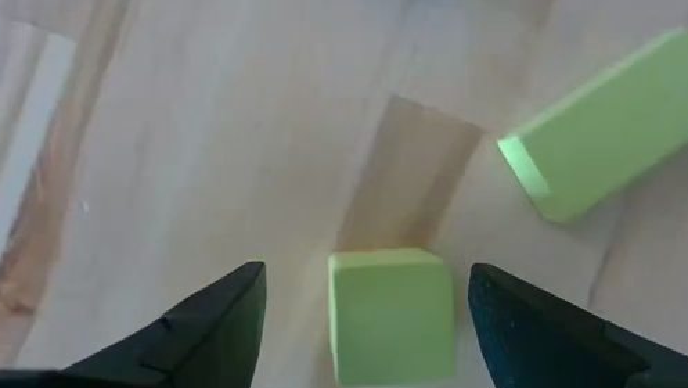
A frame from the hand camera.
what is distance of the small yellow-green cube at (391,318) to the camera
I need it in mm. A rough figure will do. Number only. 109
Give me the range from the camera to the yellow-green bar at (616,124). I need it in mm. A rough figure will do. Number only. 128
How far off is the small yellow-green cube at (391,318) from the yellow-green bar at (616,124), in mm? A rough figure will do. Number only. 84
